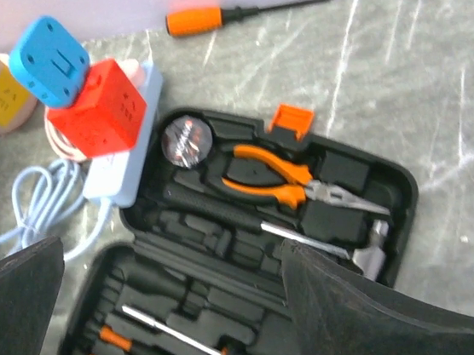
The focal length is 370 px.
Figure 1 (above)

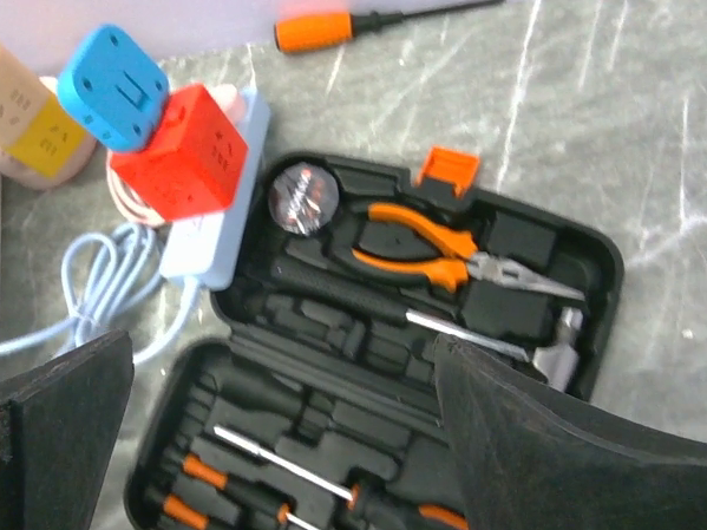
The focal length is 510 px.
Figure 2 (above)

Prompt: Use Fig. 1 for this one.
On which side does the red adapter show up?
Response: left

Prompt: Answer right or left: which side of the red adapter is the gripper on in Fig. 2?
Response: right

